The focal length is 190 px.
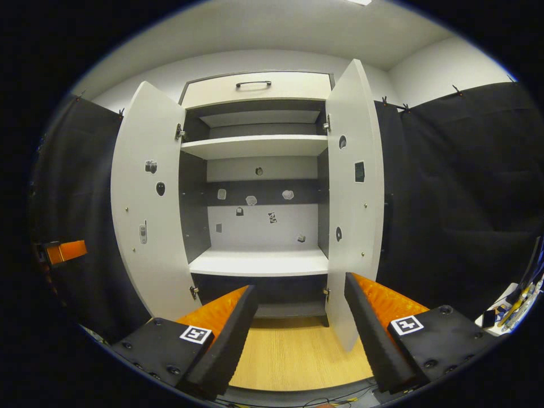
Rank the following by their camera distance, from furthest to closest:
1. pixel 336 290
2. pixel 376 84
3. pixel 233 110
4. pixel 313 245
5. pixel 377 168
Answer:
pixel 376 84, pixel 313 245, pixel 233 110, pixel 336 290, pixel 377 168

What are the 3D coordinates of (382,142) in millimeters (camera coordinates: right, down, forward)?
(272, -180, 371)

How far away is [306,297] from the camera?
0.251 meters

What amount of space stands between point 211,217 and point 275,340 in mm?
250

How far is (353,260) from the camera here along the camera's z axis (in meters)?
0.124

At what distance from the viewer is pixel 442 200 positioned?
10.85 inches

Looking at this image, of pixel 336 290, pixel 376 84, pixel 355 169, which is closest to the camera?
pixel 355 169

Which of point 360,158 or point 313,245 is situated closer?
point 360,158

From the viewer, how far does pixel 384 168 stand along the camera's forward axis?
373 mm

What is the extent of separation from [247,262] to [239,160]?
187 millimetres

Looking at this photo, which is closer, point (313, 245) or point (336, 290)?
point (336, 290)

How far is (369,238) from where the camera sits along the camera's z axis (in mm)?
100

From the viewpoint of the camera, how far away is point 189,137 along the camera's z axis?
21.5 centimetres

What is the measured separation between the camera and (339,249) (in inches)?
6.22

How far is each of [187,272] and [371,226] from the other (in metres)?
0.214

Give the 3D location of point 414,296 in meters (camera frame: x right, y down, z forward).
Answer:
(0.373, 0.284, 0.312)

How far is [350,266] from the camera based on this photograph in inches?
5.10

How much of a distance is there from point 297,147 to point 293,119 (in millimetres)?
81

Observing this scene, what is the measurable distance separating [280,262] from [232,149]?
18.3cm

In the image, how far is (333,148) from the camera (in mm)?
173

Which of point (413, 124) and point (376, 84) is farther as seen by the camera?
point (376, 84)

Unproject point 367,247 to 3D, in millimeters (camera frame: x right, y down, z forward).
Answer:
(61, 32, 102)

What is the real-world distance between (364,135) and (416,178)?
393mm
